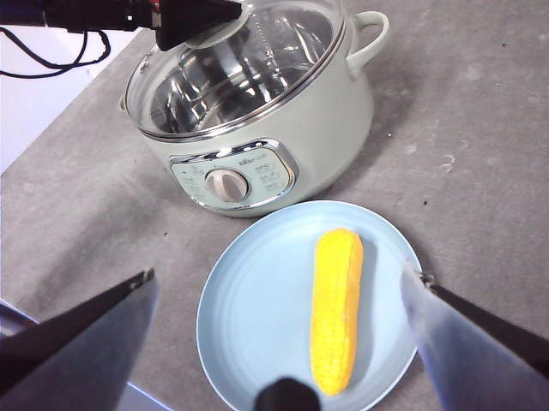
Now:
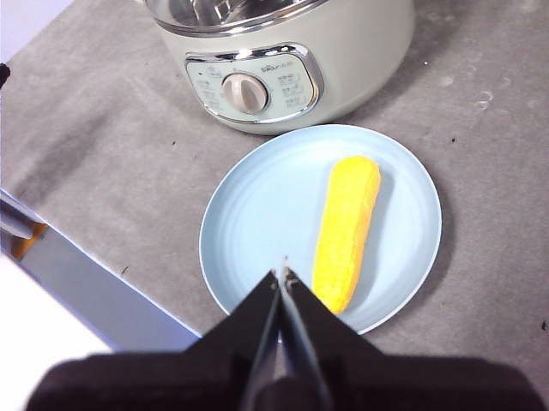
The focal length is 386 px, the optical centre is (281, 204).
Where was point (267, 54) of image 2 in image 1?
[243, 150]
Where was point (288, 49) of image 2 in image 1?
[261, 143]
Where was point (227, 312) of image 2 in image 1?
[231, 406]
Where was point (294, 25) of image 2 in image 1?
[265, 123]
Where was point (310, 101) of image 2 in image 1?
[287, 184]
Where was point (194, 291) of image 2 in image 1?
[196, 384]
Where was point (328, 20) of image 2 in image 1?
[292, 116]
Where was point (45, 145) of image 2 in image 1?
[41, 249]
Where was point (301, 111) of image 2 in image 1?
[281, 194]
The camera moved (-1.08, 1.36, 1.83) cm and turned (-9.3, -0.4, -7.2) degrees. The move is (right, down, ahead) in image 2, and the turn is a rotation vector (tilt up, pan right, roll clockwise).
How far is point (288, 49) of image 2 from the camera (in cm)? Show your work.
In image 1: (261, 143)
Lens distortion: small
Without the rotation = (261, 143) rotated by (9.3, 0.4, 7.2) degrees = (275, 75)
Disparity in y = 75 - 49 = 26 px
Pixels from centre = 75 - 204 = -129 px
Depth = (focal length · move down - pixels from centre · move ahead) / disparity = (386 · 1.36 - (-129) · 1.83) / 26 = (524.96 - (-236.07)) / 26 = 761.03 / 26 = 29.3 cm
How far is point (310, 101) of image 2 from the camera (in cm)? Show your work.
In image 1: (287, 184)
Lens distortion: small
Without the rotation = (287, 184) rotated by (9.3, 0.4, 7.2) degrees = (296, 121)
Disparity in y = 121 - 101 = 20 px
Pixels from centre = 121 - 204 = -83 px
Depth = (focal length · move down - pixels from centre · move ahead) / disparity = (386 · 1.36 - (-83) · 1.83) / 20 = (524.96 - (-151.89)) / 20 = 676.85 / 20 = 33.8 cm
